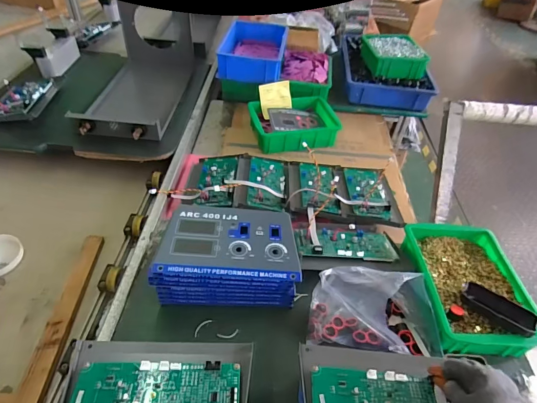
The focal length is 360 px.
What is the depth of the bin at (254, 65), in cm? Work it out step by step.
Edges: (216, 51), (284, 51)
Physical span ≈ 22.5 cm
Apparent span = 284 − 216 = 68 px
Depth = focal length × physical span / apparent span = 360 × 22.5 / 68 = 119.1 cm
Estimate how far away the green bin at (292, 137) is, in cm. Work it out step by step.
Edges: (252, 128), (340, 120)
Physical span ≈ 26.4 cm
Apparent span = √((340 − 252)² + (128 − 120)²) = 88 px
Depth = focal length × physical span / apparent span = 360 × 26.4 / 88 = 108.0 cm
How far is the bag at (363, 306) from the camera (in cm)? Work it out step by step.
Edges: (309, 305), (435, 319)
Physical span ≈ 21.5 cm
Apparent span = √((435 − 309)² + (319 − 305)²) = 127 px
Depth = focal length × physical span / apparent span = 360 × 21.5 / 127 = 60.9 cm
